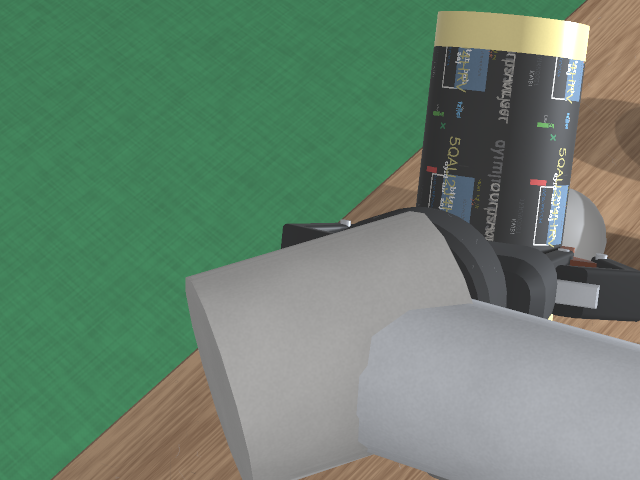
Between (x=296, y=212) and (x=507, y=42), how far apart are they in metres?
1.333

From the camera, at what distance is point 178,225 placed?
6.042 feet

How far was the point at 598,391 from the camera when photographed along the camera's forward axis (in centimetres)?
28.2

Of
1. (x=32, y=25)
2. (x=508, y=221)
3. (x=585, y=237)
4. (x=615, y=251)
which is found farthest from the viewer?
(x=32, y=25)

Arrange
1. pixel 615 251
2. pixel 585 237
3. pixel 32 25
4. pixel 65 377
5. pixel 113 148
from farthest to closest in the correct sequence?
1. pixel 32 25
2. pixel 113 148
3. pixel 65 377
4. pixel 615 251
5. pixel 585 237

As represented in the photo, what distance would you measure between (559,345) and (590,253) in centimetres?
53.4

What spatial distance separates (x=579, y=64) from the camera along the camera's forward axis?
544 millimetres

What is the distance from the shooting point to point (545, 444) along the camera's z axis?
28.4cm

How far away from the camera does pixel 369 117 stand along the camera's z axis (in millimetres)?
1956

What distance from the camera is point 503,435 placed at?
0.946 feet

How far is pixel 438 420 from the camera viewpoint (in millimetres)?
295

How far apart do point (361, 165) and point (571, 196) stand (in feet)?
3.585

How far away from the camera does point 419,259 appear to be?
1.025ft

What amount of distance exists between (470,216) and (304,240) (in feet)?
0.251

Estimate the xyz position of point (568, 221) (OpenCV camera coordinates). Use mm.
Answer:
(156, -12, 808)

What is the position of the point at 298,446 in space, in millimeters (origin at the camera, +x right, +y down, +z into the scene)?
(-5, 49, 305)

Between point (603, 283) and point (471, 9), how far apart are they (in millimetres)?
1658

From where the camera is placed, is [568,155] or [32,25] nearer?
[568,155]

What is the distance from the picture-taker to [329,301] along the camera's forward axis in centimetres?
30.6

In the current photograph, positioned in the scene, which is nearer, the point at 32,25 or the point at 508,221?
the point at 508,221

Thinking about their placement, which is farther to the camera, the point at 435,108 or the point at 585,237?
the point at 585,237

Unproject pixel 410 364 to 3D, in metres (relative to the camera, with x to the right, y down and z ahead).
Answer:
(0.021, 0.029, 0.299)

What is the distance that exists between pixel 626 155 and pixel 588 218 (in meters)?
0.126
